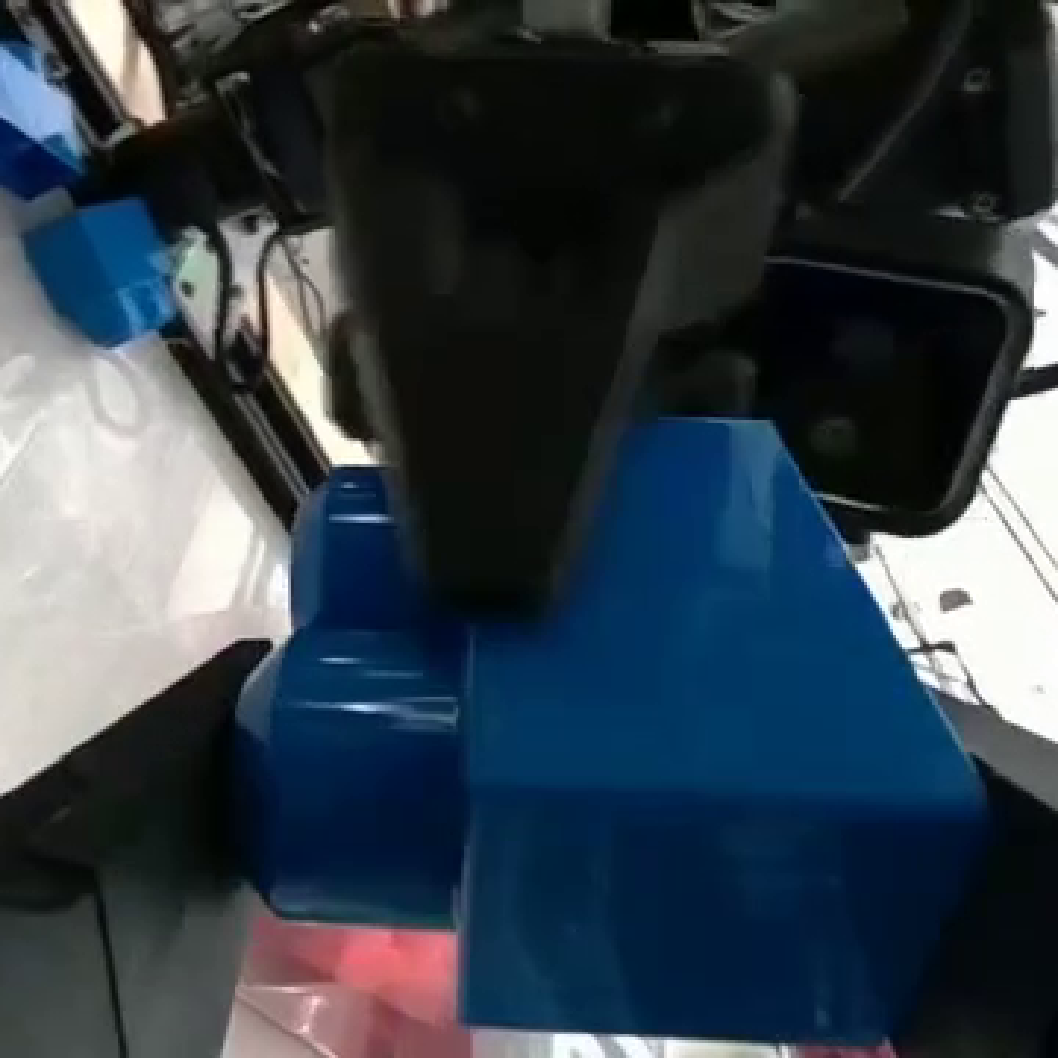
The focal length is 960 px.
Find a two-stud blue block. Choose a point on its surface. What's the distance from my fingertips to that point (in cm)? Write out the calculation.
Where the fingertips would meet: at (511, 696), depth ≈ 10.9 cm
Two-stud blue block: at (642, 789), depth ≈ 6.9 cm
Forward = object depth − fingertip depth = 6.9 − 10.9 = -4.0 cm
Right of the fingertips ≈ 0.6 cm
Down from the fingertips ≈ 0.0 cm
Straight-line distance = √(forward² + right² + down²) = √((-4.0)² + 0.6² + 0.0²) = 4.0 cm
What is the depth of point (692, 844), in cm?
7.0
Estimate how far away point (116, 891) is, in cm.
6.1
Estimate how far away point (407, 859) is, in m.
0.080
